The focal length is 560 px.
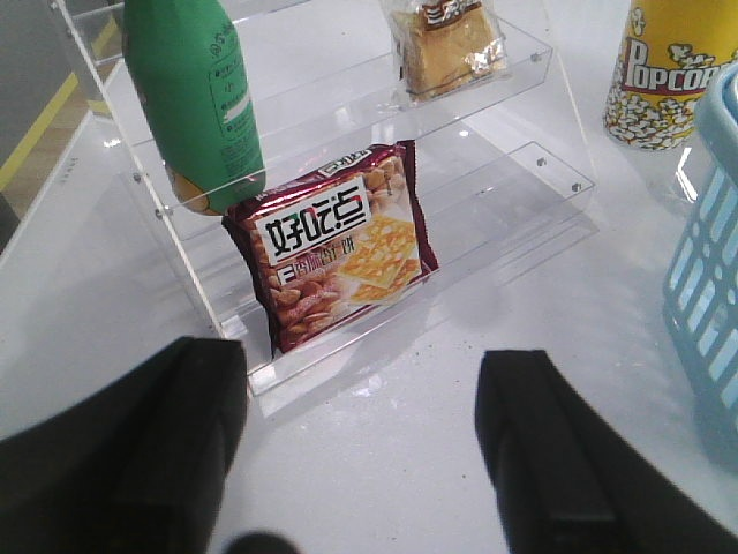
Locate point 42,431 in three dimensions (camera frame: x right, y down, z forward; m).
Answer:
(-0.045, 0.025, 0.078)

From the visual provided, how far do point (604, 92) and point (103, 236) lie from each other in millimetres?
558

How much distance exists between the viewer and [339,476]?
373 mm

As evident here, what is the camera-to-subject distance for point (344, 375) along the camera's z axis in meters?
0.42

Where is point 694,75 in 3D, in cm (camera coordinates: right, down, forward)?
(28.9, -15.6, 50.8)

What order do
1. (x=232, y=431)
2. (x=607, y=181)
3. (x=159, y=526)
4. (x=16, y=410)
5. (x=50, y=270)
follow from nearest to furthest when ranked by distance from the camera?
(x=159, y=526) < (x=232, y=431) < (x=16, y=410) < (x=50, y=270) < (x=607, y=181)

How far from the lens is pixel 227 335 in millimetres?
446

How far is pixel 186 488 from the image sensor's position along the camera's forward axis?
7.6 cm

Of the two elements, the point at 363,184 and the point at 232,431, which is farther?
the point at 363,184

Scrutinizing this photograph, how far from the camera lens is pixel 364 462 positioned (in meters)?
0.38

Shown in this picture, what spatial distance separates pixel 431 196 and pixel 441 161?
5.7 cm

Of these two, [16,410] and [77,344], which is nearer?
[16,410]

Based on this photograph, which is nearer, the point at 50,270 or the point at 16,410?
the point at 16,410

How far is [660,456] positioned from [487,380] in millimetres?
339

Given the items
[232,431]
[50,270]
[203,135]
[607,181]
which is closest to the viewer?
[232,431]

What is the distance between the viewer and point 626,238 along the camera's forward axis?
19.90 inches

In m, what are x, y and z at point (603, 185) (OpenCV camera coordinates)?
(0.227, -0.064, 0.553)

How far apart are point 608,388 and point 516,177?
0.23 meters

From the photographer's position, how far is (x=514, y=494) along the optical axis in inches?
3.52

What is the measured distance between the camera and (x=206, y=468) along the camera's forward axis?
0.09 m

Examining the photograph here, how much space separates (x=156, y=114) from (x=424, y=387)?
0.842 ft

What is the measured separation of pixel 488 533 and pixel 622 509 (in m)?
0.31

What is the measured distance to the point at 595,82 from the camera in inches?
26.44
